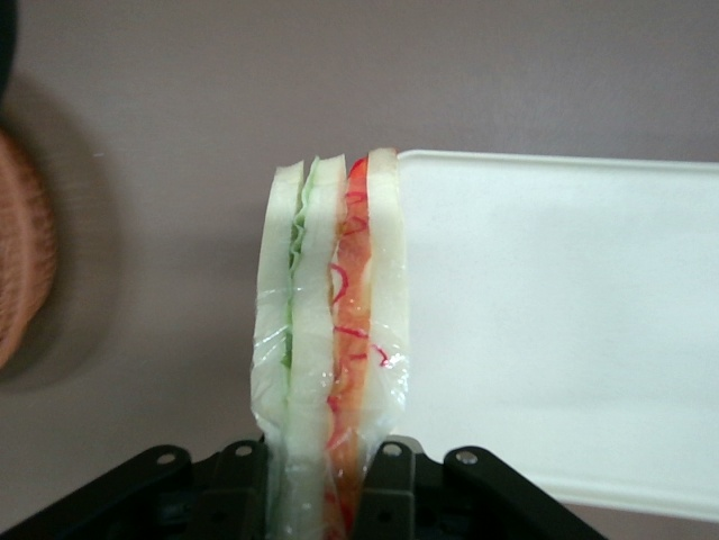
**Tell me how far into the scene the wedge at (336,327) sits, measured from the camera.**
13.6 centimeters or so.

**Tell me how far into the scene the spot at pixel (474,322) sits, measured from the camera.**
33.8 centimeters or so.

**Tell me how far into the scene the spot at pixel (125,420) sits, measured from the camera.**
40.0 centimeters or so.

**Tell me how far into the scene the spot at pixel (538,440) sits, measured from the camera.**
35.1 centimeters or so.

